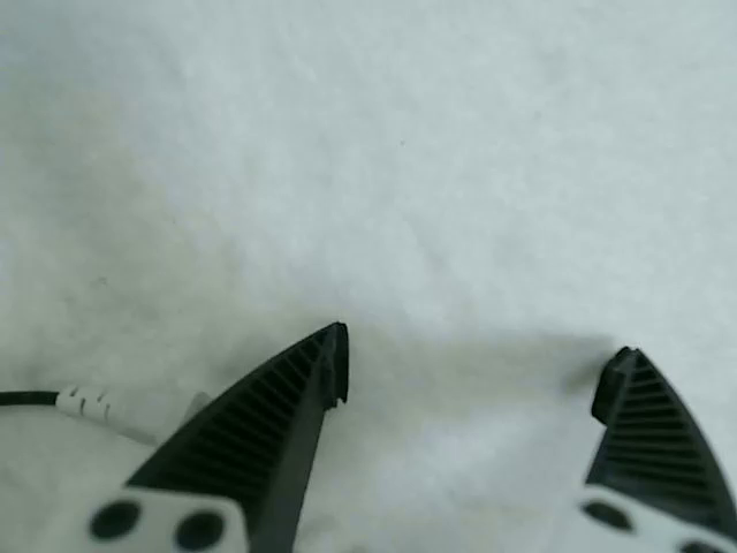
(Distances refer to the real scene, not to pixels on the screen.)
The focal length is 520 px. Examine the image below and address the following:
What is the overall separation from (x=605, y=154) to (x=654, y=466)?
6.7 cm

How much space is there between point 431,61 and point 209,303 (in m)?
0.079

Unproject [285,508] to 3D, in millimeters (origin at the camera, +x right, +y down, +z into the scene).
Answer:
(-16, 41, 91)

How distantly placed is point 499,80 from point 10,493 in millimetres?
168

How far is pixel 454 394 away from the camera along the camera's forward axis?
0.429 feet

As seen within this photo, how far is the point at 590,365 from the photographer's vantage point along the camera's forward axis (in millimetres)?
127

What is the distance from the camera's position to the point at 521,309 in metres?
0.126

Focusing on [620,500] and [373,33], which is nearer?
[620,500]

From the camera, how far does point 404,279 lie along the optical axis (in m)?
0.126

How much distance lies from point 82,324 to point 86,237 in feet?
0.074

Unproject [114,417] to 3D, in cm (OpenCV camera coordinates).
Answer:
(-6.7, 3.6, 13.2)

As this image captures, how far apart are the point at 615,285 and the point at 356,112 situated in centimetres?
7.3

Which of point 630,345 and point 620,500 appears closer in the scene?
point 620,500

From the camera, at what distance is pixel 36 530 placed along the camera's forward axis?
14.5 centimetres

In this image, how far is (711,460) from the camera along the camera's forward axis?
0.287 feet

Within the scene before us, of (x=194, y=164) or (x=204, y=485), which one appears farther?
(x=194, y=164)

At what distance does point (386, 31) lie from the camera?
0.117 meters

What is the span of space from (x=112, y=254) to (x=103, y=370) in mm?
31

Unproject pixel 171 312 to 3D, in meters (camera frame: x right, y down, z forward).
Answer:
(-0.053, 0.009, 0.132)

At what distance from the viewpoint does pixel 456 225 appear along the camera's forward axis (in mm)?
123

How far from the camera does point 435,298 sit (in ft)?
0.416
